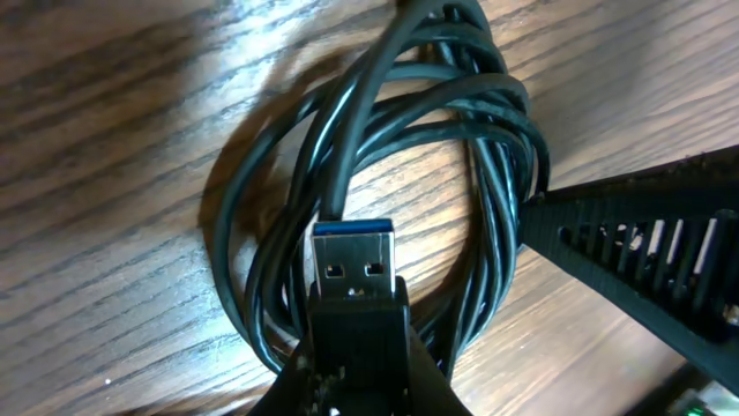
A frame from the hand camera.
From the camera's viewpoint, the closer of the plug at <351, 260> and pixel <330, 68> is the plug at <351, 260>.
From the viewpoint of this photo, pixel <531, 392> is 0.25 m away.
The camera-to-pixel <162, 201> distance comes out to 0.09 m.
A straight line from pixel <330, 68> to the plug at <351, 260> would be 0.05 m long.
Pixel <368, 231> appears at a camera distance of 0.07 m.
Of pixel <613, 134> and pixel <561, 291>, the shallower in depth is pixel <613, 134>.
